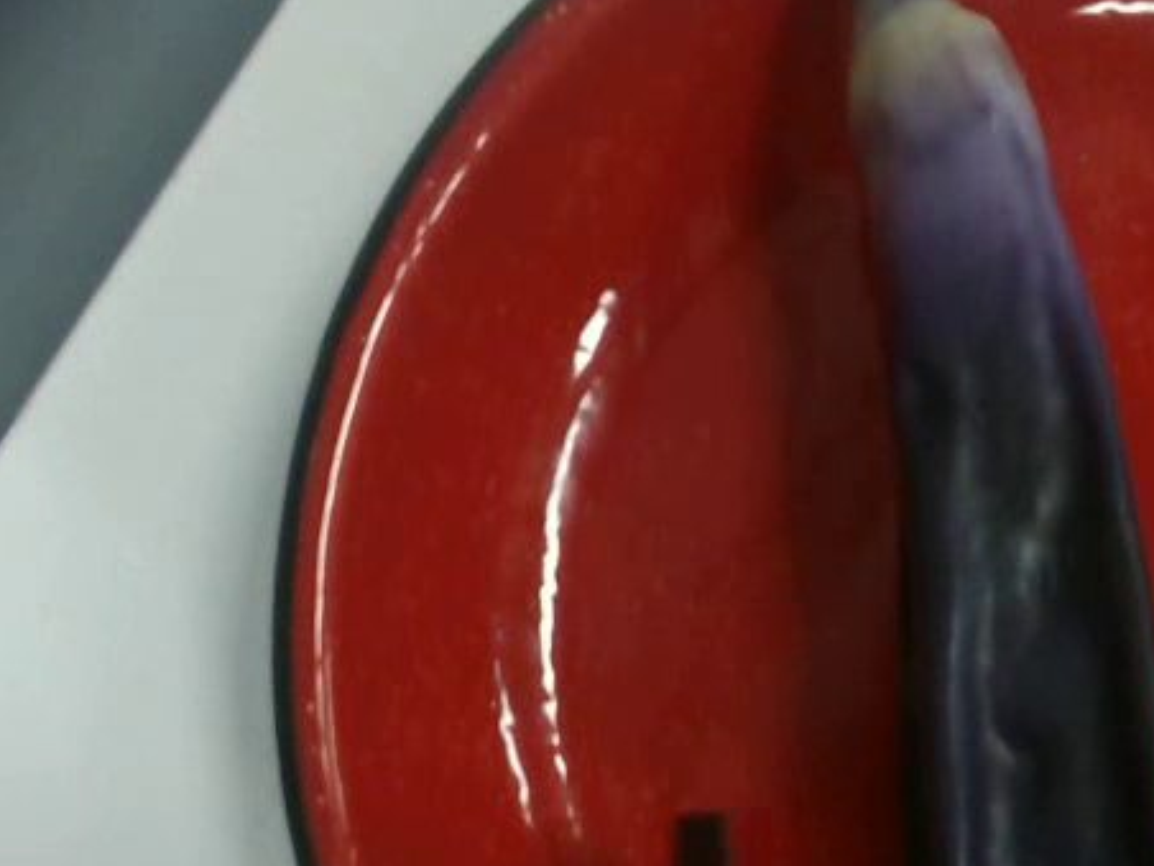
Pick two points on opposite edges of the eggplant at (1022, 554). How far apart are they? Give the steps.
Actual size ≈ 3.2 cm
Edge pixels: (905, 568), (1139, 542)
Apparent size = √((1139 − 905)² + (568 − 542)²) = 235 px
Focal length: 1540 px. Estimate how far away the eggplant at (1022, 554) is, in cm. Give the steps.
Distance from the camera = focal length × actual size / apparent size = 1540 × 3.2 / 235 = 21.0 cm
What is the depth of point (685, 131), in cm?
23.6
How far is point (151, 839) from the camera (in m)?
0.240
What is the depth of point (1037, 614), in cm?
20.9
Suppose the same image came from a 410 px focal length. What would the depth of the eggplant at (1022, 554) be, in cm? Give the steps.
Distance from the camera = focal length × actual size / apparent size = 410 × 3.2 / 235 = 5.6 cm
